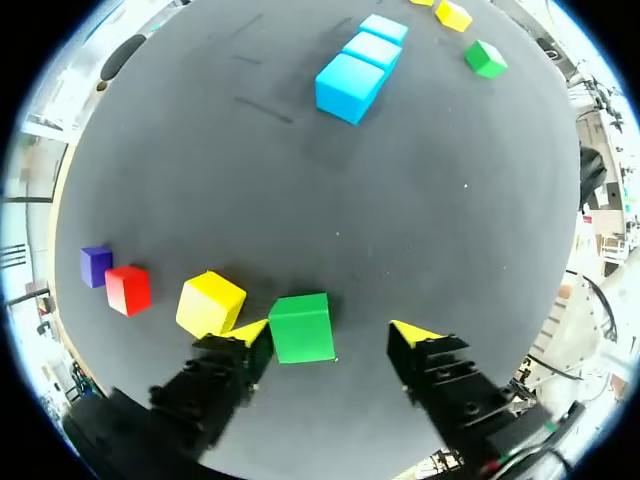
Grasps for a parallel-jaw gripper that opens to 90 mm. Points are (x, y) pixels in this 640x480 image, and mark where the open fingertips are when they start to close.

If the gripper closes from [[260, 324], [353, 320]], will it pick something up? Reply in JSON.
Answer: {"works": true}

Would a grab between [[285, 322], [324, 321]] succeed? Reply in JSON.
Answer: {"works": false, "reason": "too_narrow"}

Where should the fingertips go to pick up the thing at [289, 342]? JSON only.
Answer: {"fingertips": [[262, 323], [349, 318]]}

